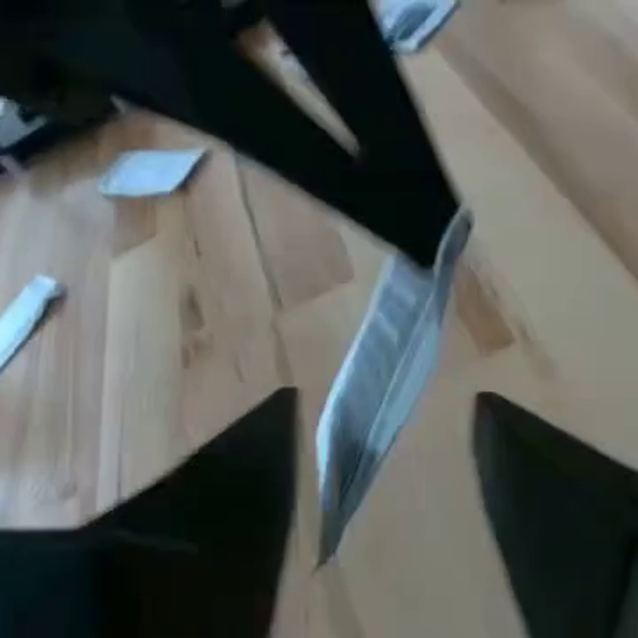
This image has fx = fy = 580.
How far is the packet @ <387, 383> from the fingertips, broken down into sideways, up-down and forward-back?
Left 0.4 centimeters, up 1.7 centimeters and back 1.8 centimeters
